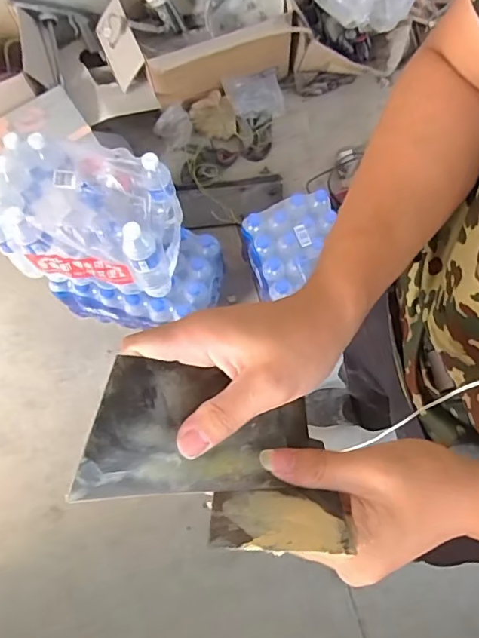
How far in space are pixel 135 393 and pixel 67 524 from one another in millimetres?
1165

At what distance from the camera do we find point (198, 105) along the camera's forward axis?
1.460 metres

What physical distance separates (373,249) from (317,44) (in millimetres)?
1415

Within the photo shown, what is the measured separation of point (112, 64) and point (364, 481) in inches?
57.86

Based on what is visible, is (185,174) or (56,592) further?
(185,174)

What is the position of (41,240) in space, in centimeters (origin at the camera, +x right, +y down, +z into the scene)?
(-39.8, -15.9, 108.1)

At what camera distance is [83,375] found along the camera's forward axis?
1.383 meters

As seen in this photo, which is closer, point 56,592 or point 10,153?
point 10,153

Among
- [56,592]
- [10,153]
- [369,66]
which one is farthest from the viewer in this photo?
[369,66]

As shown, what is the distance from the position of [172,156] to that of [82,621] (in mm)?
1257

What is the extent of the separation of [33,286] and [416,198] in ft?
4.139

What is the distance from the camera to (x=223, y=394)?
28.7cm

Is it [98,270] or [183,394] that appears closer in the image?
[183,394]

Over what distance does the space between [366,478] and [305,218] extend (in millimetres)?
1063

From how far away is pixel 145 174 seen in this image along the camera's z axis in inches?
42.19

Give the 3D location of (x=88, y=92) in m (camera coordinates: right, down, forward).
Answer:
(-0.390, -0.593, 1.392)

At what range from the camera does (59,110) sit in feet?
4.461

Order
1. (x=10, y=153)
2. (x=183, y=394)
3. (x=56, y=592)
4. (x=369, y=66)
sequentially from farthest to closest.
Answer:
1. (x=369, y=66)
2. (x=56, y=592)
3. (x=10, y=153)
4. (x=183, y=394)

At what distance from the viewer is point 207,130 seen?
151.4 cm

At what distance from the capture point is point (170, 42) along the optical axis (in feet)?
4.668

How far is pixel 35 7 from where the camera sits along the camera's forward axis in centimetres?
140.7

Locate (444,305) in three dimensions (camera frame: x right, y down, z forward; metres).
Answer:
(0.165, -0.011, 0.396)

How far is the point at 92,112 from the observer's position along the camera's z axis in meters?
1.392
